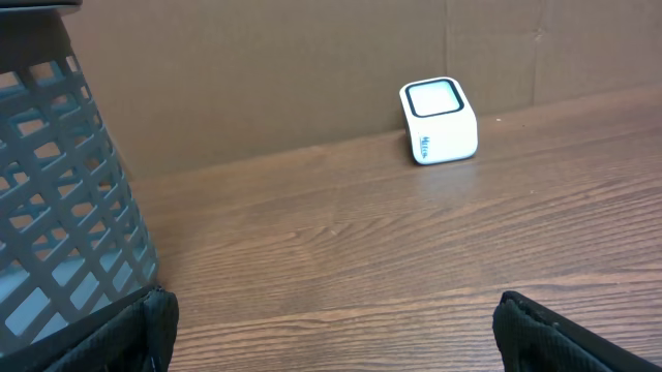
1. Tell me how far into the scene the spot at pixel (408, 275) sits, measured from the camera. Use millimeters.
~317 mm
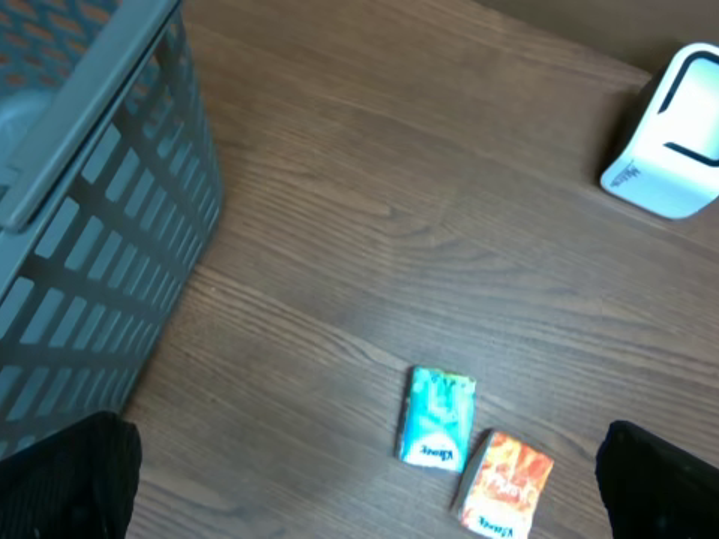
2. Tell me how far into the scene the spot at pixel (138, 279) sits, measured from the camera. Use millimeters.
~296 mm
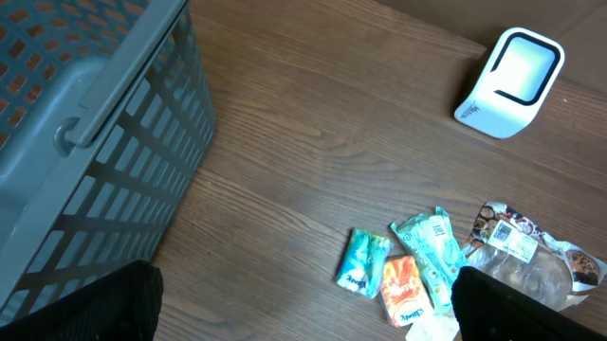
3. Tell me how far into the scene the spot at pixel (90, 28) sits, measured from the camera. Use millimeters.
~375 mm
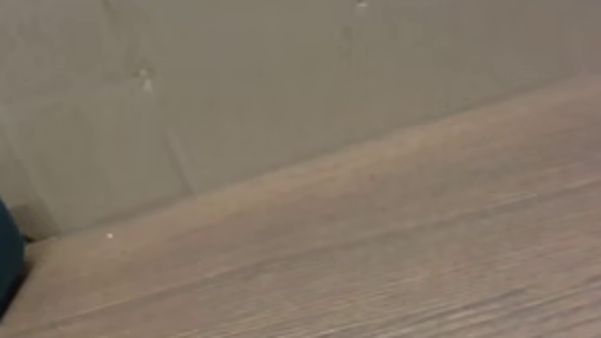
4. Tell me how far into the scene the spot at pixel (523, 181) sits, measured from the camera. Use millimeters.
~485 mm
